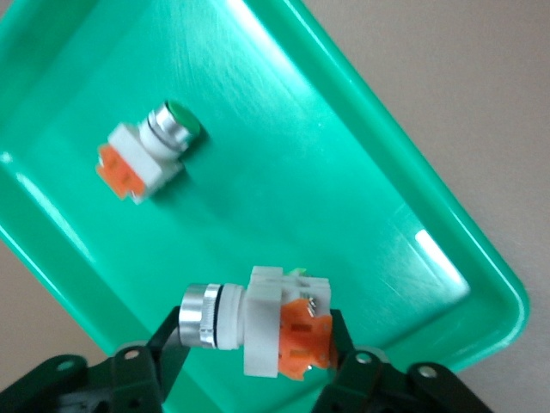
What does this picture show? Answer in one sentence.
A black gripper has its jaws around a white and orange push-button switch with a silver ring, above a green tray where a similar switch lies.
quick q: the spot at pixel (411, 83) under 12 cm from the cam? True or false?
false
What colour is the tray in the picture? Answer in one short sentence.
The tray is green.
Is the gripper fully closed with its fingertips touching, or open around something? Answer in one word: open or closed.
Open
